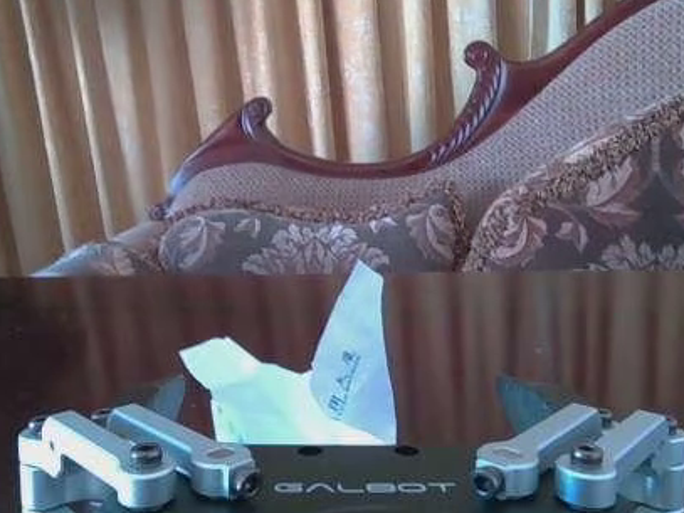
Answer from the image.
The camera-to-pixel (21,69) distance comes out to 7.8 feet.
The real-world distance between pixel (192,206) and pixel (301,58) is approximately 2.8 feet.
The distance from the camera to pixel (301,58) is 7.1 feet.
